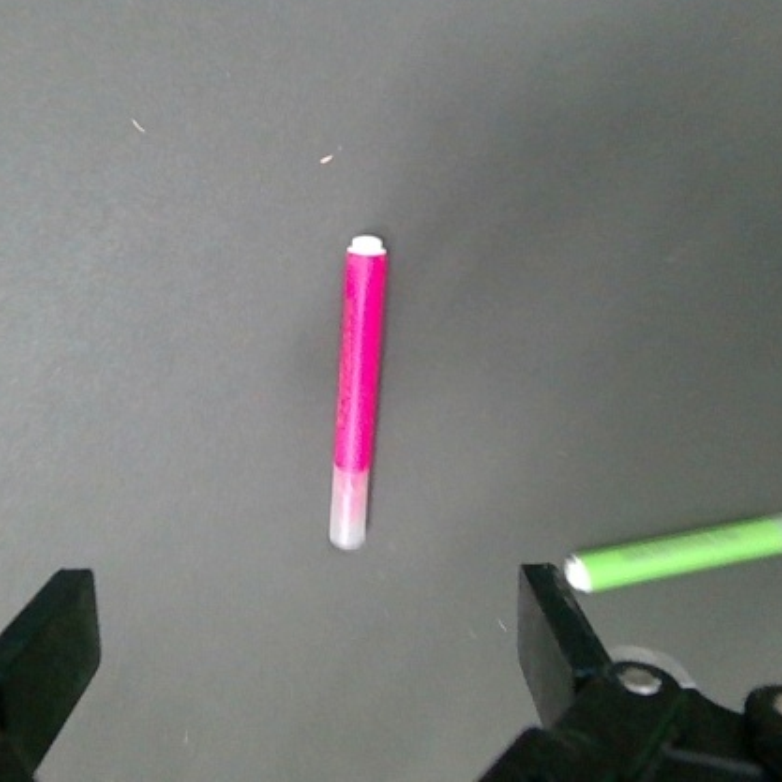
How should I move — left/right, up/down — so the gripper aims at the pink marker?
Right by 1.1 centimetres; up by 2.8 centimetres
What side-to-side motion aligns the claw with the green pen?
Right by 17.1 centimetres
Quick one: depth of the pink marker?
Around 30.8 centimetres
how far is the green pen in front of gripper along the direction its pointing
Around 16.2 centimetres
